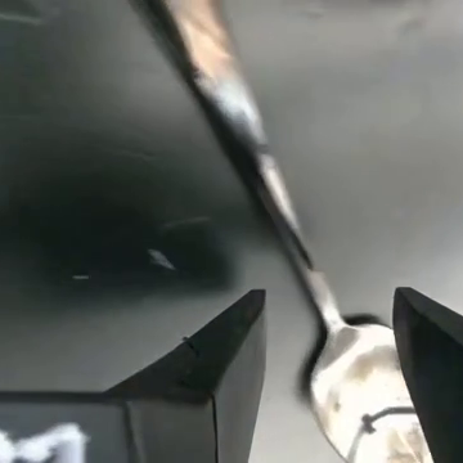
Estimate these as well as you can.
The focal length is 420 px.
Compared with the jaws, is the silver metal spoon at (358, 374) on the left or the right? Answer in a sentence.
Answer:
To bring the tool in line with the silver metal spoon at (358, 374), nudge it right.
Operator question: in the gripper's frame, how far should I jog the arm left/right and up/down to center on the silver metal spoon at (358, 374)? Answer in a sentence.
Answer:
It's 1.5 centimetres to the right and 4.5 centimetres down in the gripper's frame.
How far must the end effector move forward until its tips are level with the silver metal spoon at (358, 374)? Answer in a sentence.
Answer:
Measured along the approach axis, the fingertips are short of the silver metal spoon at (358, 374) by 2.8 centimetres.
